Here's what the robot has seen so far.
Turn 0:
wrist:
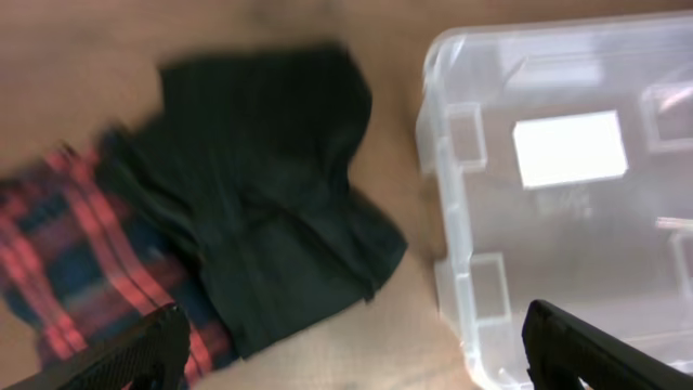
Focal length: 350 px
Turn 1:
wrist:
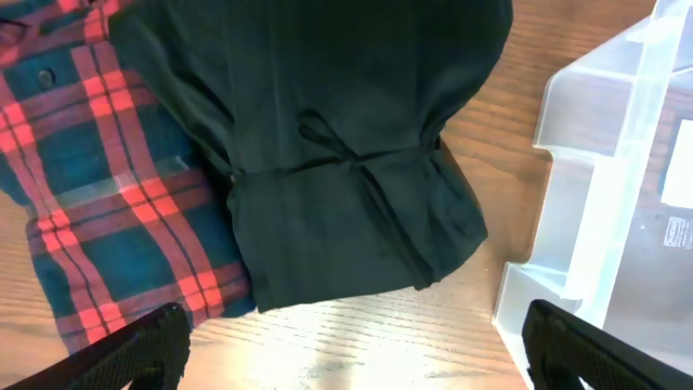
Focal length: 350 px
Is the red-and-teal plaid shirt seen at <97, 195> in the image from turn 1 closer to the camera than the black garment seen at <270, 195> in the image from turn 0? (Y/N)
Y
